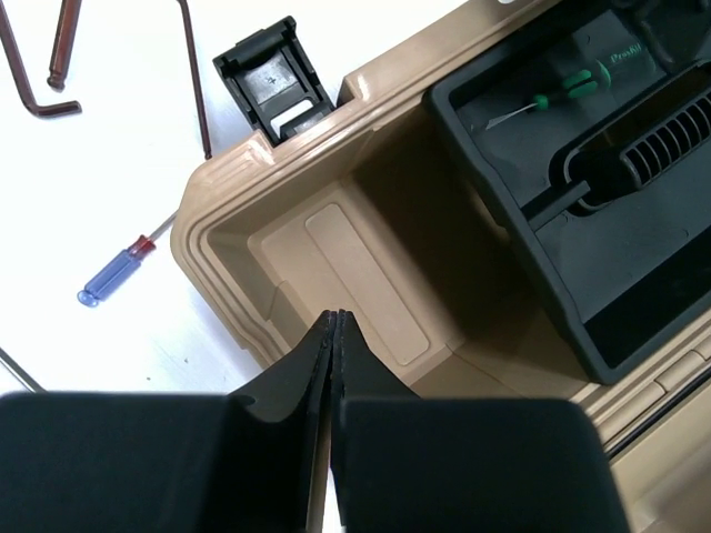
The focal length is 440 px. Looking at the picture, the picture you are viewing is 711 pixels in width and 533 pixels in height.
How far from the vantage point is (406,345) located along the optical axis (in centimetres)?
40.8

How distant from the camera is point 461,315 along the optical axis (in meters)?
0.414

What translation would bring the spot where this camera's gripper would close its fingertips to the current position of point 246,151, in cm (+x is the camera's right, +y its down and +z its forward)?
(-4.8, -7.6, 6.4)

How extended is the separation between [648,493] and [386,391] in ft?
0.813

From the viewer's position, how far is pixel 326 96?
0.847 ft

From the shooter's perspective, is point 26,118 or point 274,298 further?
point 26,118

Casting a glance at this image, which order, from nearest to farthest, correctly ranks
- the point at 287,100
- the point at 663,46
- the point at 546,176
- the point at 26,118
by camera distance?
1. the point at 663,46
2. the point at 287,100
3. the point at 546,176
4. the point at 26,118

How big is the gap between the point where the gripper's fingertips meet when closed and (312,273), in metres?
0.242

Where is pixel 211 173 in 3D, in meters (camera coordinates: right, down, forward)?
(-0.070, -0.048, 0.211)

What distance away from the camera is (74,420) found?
3.2 centimetres

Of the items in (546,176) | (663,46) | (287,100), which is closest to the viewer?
(663,46)

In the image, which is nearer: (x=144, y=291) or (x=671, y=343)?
(x=671, y=343)

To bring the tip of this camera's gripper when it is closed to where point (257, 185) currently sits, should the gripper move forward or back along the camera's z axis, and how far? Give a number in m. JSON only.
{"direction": "forward", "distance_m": 0.068}

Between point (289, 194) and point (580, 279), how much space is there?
207 millimetres

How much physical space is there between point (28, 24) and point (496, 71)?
36.6 cm

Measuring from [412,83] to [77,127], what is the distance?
291mm

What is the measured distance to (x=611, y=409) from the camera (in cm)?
25.3

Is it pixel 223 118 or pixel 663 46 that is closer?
pixel 663 46

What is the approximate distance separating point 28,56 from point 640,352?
19.50 inches

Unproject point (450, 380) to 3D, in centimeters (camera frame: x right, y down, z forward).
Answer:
(8.0, 9.1, 36.9)

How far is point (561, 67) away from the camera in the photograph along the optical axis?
0.285 m

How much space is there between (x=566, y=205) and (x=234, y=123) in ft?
0.895

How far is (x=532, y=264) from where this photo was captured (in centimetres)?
24.7

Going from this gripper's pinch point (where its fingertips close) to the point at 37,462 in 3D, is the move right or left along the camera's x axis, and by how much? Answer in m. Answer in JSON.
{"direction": "left", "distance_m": 0.016}

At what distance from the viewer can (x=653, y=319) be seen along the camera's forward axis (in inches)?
10.64

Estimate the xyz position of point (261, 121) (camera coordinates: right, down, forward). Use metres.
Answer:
(-0.055, -0.088, 0.253)

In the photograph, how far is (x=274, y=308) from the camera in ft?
0.890
